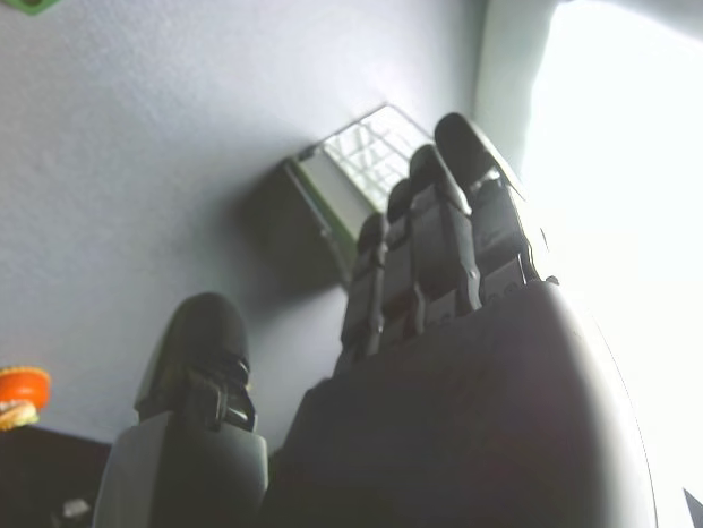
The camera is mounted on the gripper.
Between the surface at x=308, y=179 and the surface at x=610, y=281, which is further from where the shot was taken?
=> The surface at x=610, y=281
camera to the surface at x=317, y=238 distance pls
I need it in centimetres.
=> 40.2 centimetres
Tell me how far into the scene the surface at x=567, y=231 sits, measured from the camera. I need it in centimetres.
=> 40.7 centimetres
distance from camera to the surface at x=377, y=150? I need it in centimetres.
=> 32.8 centimetres
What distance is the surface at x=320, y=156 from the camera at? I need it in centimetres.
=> 32.6 centimetres
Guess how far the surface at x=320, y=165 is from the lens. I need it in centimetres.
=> 31.9 centimetres
